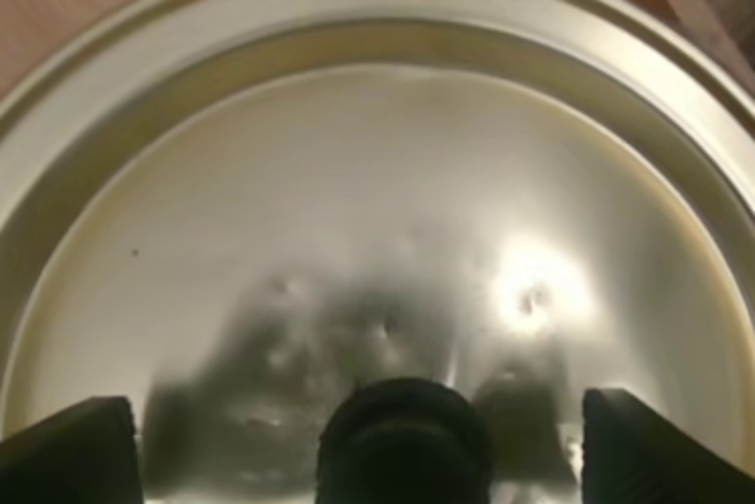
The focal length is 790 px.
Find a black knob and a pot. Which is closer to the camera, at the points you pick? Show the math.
Black knob: pixel (405, 454), depth ≈ 10.3 cm
Pot: pixel (316, 175), depth ≈ 13.2 cm
Compare the depths: 10.3 < 13.2
Closer to the camera: black knob
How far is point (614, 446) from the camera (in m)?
0.10
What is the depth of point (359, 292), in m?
0.13
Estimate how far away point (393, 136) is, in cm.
13.4
